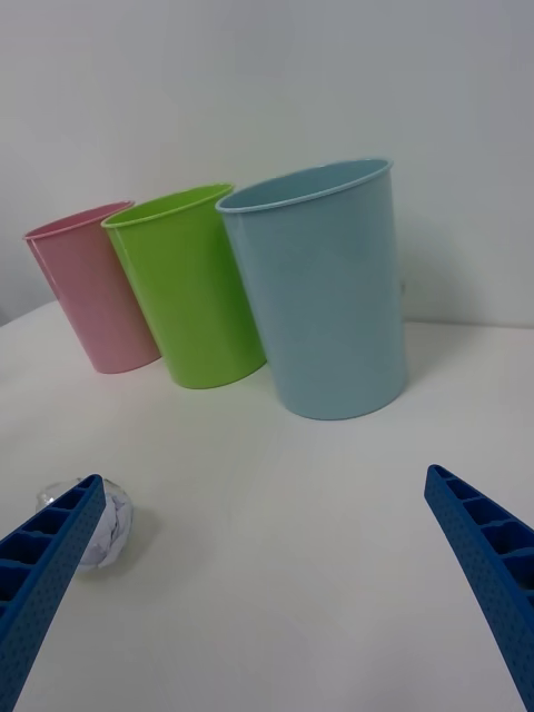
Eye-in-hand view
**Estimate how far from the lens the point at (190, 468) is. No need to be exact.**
The depth is 0.44 m.

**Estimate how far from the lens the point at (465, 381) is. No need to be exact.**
The depth is 0.45 m.

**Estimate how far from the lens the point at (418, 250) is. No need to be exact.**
The depth is 0.53 m.

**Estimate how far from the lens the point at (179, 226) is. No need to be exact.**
The depth is 0.46 m.

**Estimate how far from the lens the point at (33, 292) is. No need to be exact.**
The depth is 1.24 m.

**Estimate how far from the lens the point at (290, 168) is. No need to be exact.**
The depth is 0.57 m.

